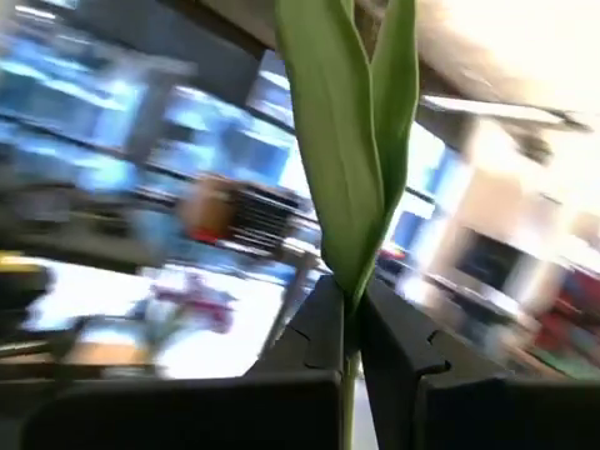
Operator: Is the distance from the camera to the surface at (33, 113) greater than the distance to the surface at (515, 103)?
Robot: No.
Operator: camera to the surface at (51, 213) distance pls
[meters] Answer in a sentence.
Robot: Seen from the camera, the surface at (51, 213) lies at a depth of 1.05m.
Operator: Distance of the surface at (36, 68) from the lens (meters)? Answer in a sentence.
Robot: In this image, the depth of the surface at (36, 68) is roughly 2.91m.
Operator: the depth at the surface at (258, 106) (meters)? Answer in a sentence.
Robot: The estimated depth of the surface at (258, 106) from the camera is 3.64m.
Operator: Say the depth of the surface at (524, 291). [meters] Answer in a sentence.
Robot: Relative to the camera, the surface at (524, 291) sits at a depth of 3.19m.
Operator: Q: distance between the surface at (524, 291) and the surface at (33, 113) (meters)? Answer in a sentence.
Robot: The 3D distance between the surface at (524, 291) and the surface at (33, 113) comes to 3.93m.
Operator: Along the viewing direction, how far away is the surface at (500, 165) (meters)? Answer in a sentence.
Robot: Looking through the camera, the surface at (500, 165) is about 3.81m away.
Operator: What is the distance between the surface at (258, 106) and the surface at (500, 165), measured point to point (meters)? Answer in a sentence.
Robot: The real-world distance between the surface at (258, 106) and the surface at (500, 165) is approximately 2.36m.
